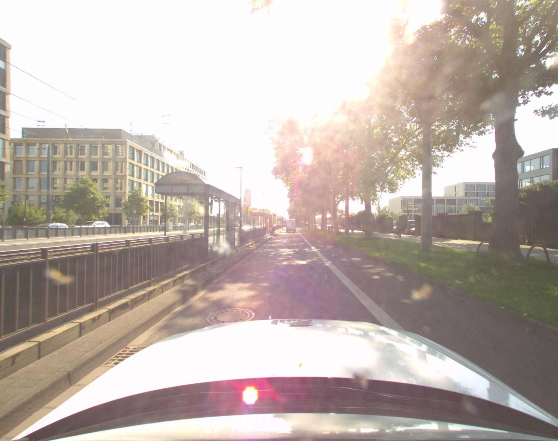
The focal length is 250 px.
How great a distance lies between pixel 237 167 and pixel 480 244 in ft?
40.5

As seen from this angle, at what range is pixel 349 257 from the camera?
10.9 m

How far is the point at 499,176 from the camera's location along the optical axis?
7.98 metres

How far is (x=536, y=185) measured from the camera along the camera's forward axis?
50.9 ft

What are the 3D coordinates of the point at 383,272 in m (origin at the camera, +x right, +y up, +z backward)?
(3.16, -1.54, -7.52)

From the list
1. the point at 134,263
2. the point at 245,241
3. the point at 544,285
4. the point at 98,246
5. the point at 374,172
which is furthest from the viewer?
the point at 374,172

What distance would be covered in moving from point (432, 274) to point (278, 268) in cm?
450

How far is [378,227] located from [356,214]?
1442 cm

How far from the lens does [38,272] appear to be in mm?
5949

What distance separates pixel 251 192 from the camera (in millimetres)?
18032

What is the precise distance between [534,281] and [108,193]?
2608 inches

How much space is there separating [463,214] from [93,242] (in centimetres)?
2981

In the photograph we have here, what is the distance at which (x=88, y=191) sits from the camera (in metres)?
36.7

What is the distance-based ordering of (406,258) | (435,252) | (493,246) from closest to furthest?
1. (493,246)
2. (406,258)
3. (435,252)

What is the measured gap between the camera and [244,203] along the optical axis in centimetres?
1799

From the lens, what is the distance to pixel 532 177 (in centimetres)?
5060

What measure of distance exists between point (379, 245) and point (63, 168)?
6862cm

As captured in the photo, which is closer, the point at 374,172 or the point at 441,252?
the point at 441,252

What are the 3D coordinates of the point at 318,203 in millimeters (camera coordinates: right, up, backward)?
(9263, 3990, -59057)

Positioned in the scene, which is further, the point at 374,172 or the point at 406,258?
the point at 374,172

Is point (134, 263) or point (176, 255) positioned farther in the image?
point (176, 255)

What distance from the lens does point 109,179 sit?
56.3m

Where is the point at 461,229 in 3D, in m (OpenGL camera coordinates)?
(16.61, -0.84, -22.43)
